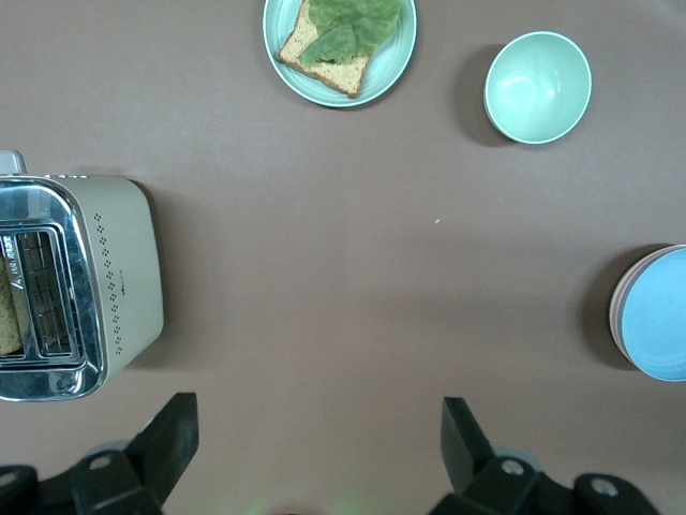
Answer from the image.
> How far to the left or right of where the gripper is pointing is the toaster located at 81,284?
Left: 273 millimeters
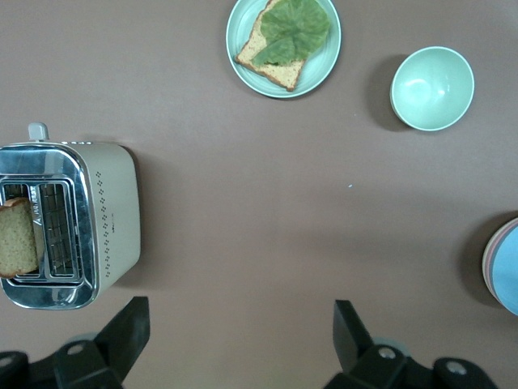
> How far to the left or right of where the gripper is pointing is the toaster located at 78,184?
Left: 248 millimeters
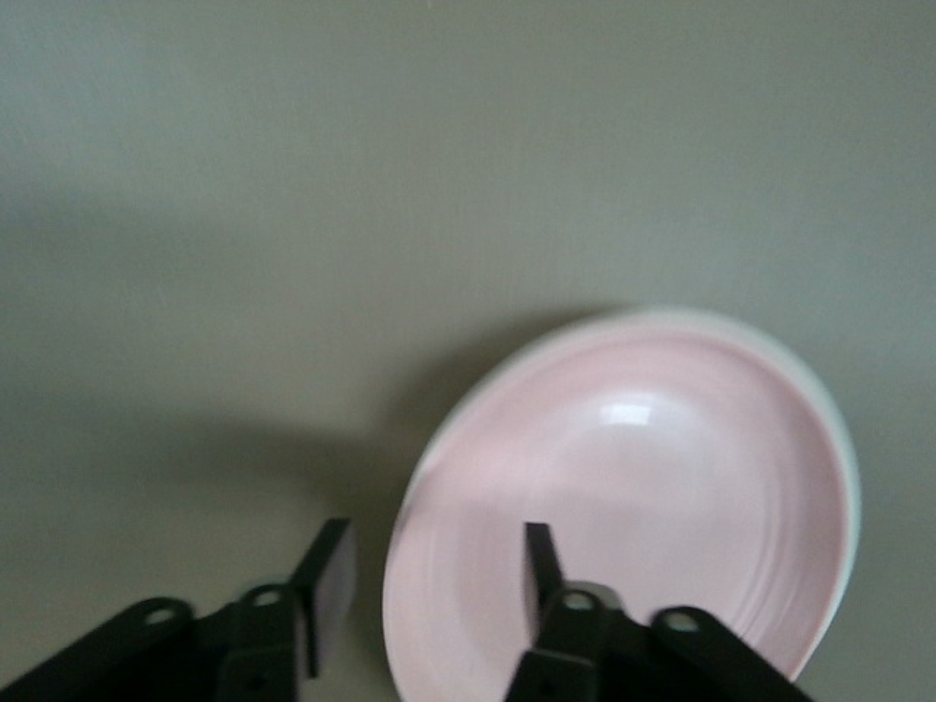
> How far to the left or right of where the gripper is pointing is the pink plate located at 680,452?
Right: 90 millimeters
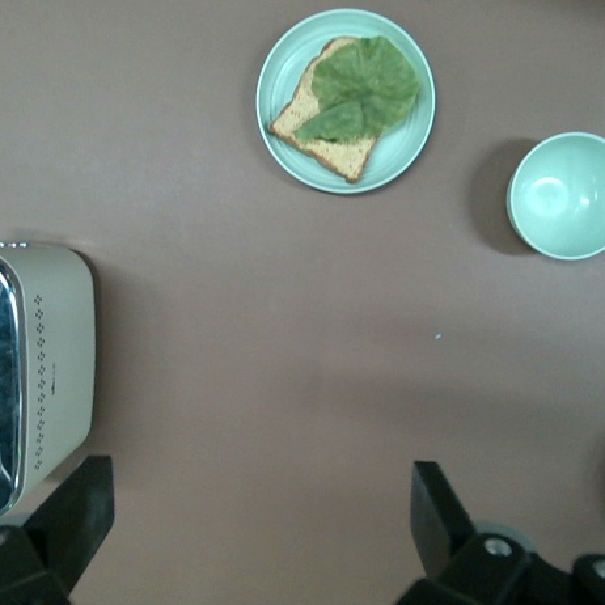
> How far to the left or right of where the gripper is pointing is the toaster located at 0,313?
Left: 243 millimeters
